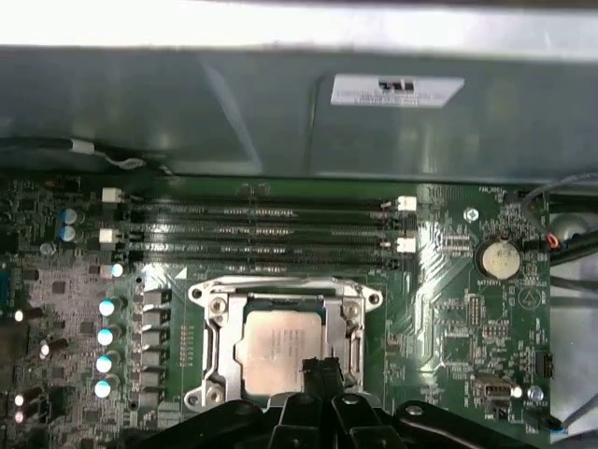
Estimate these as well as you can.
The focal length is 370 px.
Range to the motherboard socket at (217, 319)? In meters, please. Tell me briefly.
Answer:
Along the camera's viewing axis, the motherboard socket at (217, 319) is 0.194 meters out.
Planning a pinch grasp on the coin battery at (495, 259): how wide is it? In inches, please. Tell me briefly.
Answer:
The real width of the coin battery at (495, 259) is roughly 0.9 inches.
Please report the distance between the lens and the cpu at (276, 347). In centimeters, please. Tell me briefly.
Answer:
From where the picture was taken, the cpu at (276, 347) is about 18.8 centimeters away.
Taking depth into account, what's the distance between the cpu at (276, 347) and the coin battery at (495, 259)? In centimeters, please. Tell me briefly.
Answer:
The distance from the cpu at (276, 347) to the coin battery at (495, 259) is 12.3 centimeters.
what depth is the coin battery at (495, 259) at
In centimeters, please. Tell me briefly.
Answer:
From where the picture was taken, the coin battery at (495, 259) is about 19.3 centimeters away.
